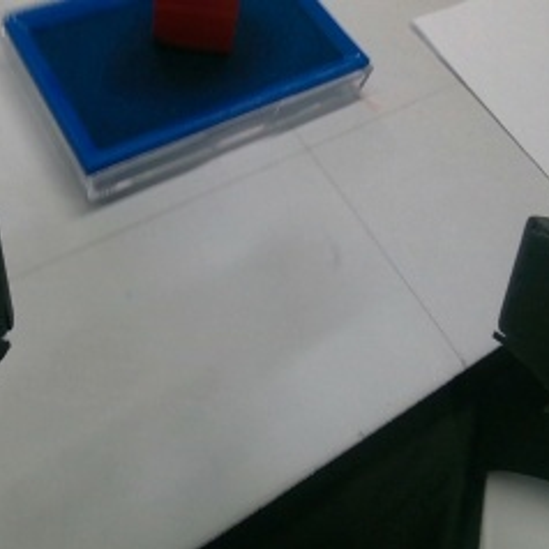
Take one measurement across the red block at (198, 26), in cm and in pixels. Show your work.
Real size ≈ 3.2 cm
Edge pixels: (155, 26), (234, 26)
Size in the image = 234 − 155 = 79 px
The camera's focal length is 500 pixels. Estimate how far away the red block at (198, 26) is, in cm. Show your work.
Distance = focal length × real size ÷ size in the image = 500 × 3.2 ÷ 79 = 20.3 cm
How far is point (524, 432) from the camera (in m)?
0.18
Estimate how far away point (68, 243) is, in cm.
18.3
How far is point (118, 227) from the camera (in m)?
0.19
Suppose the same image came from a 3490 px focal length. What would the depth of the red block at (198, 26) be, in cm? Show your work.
Distance = focal length × real size ÷ size in the image = 3490 × 3.2 ÷ 79 = 141.4 cm
